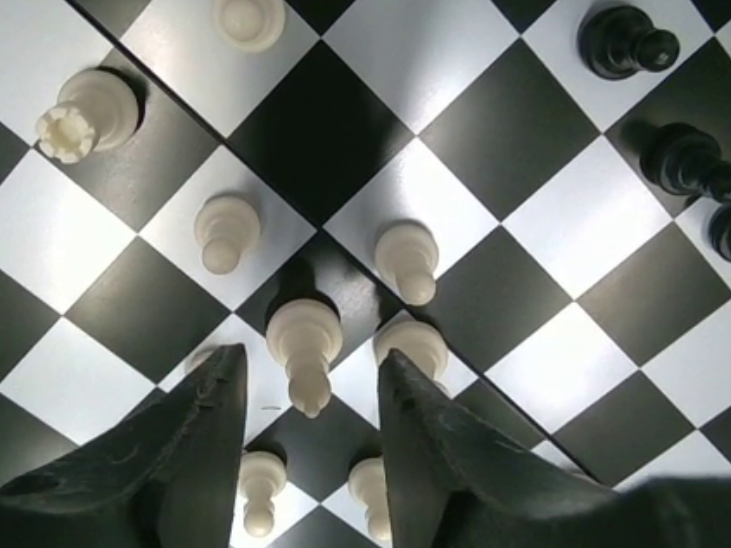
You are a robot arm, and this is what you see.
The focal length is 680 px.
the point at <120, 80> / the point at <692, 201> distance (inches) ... 5.5
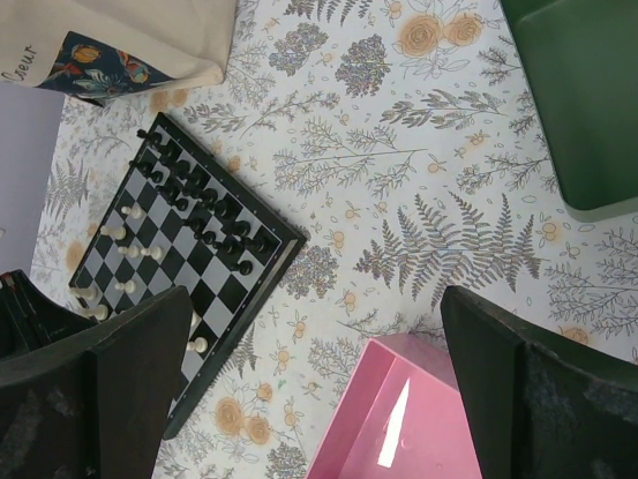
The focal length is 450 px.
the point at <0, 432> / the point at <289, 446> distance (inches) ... 16.2
